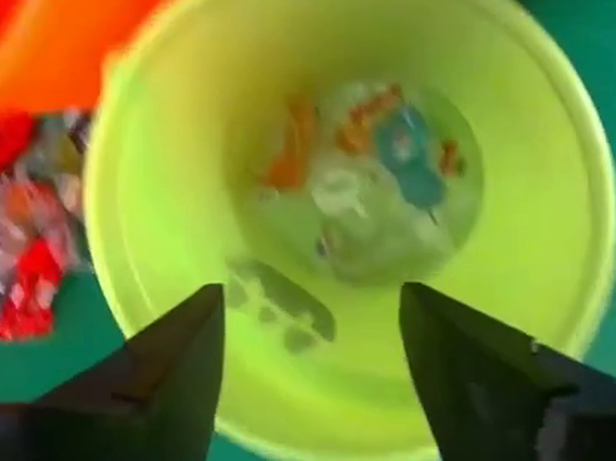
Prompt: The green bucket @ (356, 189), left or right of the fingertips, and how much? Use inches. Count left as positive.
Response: -1.1

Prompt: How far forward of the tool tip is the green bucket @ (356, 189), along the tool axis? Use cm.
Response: 11.8

